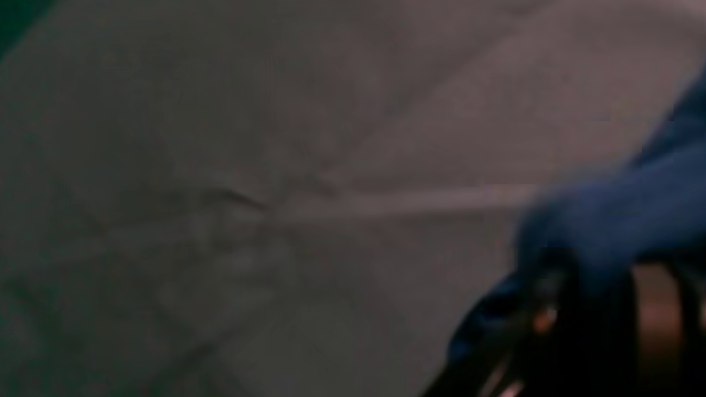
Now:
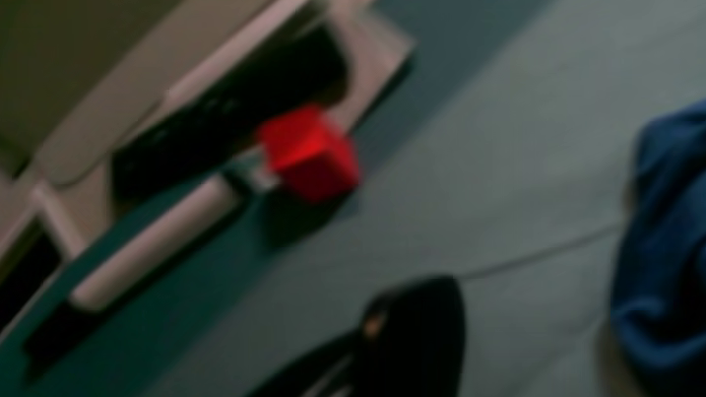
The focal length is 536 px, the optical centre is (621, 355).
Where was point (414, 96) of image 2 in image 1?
out of view
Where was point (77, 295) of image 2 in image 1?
out of view
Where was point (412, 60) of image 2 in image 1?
out of view
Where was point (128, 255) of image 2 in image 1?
out of view
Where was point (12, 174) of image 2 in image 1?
out of view
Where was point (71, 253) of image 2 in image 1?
out of view
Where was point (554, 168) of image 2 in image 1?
out of view
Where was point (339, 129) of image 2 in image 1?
out of view
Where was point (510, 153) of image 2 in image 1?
out of view
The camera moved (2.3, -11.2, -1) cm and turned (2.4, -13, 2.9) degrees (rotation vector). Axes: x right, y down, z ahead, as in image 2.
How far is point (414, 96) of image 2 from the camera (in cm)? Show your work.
In image 1: out of view, so can't triangulate
Depth: about 28.7 cm
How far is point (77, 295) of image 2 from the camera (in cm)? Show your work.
In image 1: out of view, so can't triangulate
Depth: about 27.7 cm
